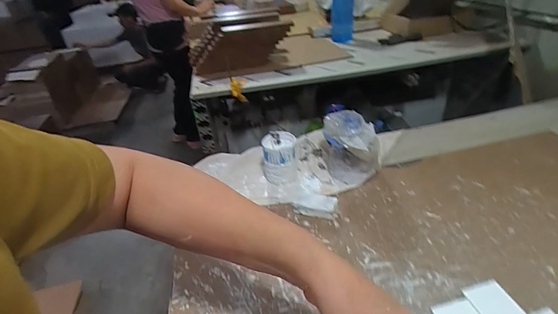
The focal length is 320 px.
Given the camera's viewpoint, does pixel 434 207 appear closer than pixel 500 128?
Yes

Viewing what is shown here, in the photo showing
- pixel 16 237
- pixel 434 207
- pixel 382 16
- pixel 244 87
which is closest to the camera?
pixel 16 237

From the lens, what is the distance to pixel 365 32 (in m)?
1.66

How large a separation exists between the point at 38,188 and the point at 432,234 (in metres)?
0.51

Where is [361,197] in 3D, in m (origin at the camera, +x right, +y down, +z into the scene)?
(0.152, 0.075, 0.591)

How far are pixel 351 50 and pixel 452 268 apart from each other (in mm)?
1260

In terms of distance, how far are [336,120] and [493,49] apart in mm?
927

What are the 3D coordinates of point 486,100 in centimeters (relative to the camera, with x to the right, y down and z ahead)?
(86.6, -23.4, 132.8)

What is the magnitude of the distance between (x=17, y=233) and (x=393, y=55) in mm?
1400

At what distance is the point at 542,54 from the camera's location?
119.4 cm

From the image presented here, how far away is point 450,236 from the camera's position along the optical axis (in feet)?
1.62

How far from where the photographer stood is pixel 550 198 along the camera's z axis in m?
0.54

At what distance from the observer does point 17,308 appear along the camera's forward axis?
172 mm

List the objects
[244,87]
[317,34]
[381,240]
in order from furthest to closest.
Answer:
[317,34] > [244,87] > [381,240]

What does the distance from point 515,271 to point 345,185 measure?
28.6 centimetres

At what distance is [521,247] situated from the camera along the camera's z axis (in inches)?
18.56

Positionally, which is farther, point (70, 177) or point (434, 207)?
point (434, 207)

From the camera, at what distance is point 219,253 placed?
0.30 metres

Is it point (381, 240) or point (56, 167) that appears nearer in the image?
point (56, 167)

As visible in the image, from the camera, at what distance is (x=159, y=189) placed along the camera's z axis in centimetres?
29.3

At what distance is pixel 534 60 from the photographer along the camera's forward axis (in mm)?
1217

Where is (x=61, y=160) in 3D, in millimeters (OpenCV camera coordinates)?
(-161, 3, 235)

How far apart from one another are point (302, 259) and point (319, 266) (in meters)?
0.01
